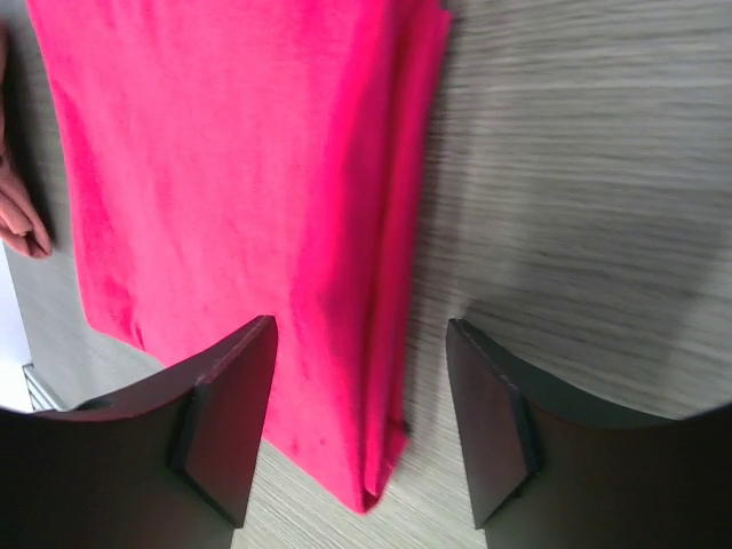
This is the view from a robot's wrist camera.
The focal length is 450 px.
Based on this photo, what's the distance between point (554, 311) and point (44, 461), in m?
0.121
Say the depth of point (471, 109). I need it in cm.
13.1
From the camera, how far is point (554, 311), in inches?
5.1
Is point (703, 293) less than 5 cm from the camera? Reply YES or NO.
NO
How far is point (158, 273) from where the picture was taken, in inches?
9.0
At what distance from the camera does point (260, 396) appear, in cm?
12.4
